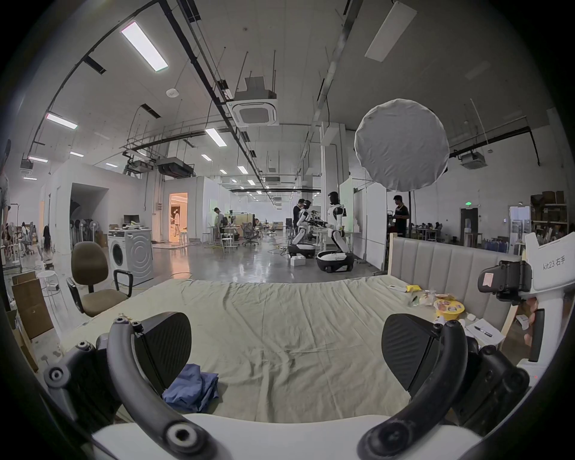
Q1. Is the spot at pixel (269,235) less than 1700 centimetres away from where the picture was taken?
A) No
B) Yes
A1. B

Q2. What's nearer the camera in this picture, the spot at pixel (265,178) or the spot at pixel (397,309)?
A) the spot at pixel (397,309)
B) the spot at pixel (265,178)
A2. A

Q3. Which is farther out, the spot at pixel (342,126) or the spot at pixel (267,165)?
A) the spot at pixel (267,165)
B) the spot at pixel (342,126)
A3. A

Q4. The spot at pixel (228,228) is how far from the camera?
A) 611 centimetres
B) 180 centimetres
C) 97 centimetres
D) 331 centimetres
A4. A

